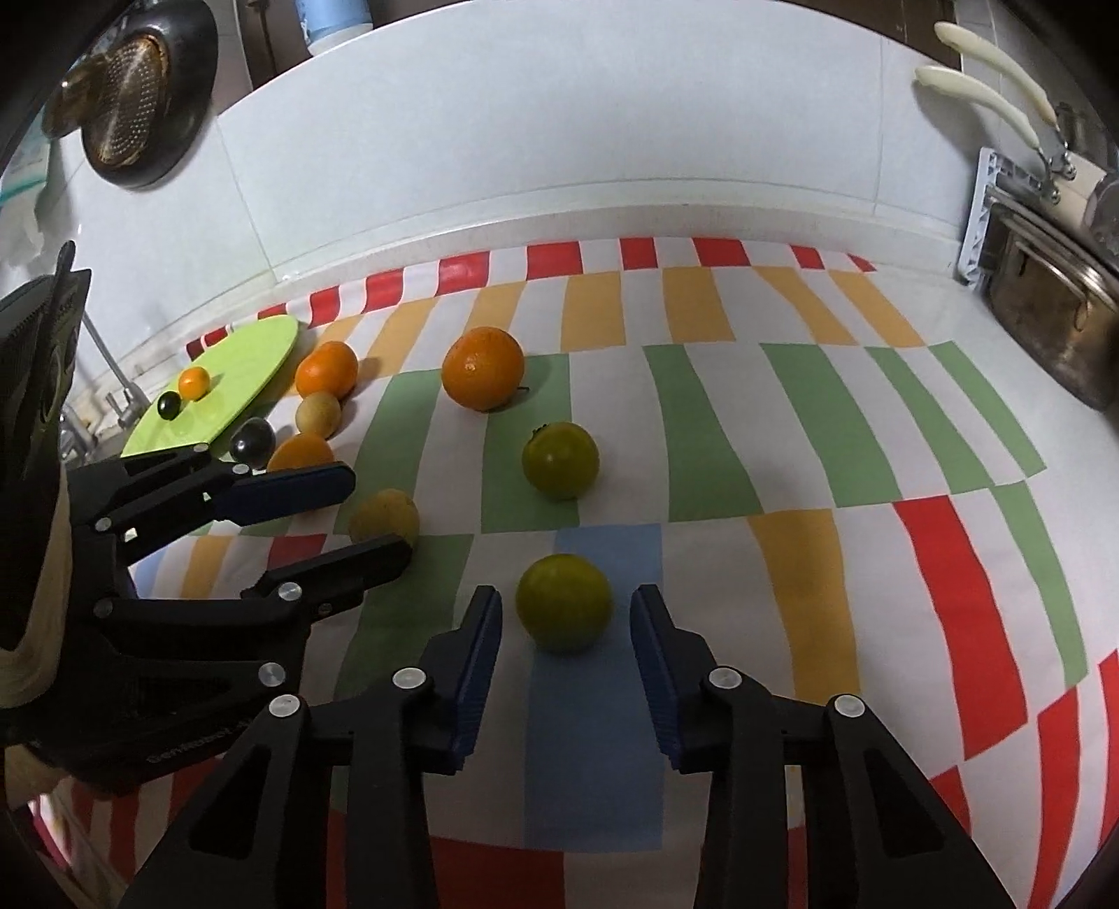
Determine whether the yellow-green fruit is narrower than 4 cm. Reply YES or NO.
=> YES
Depth estimate for the white backsplash, please.
=> 27.9 cm
Camera distance of the large orange?
=> 18.4 cm
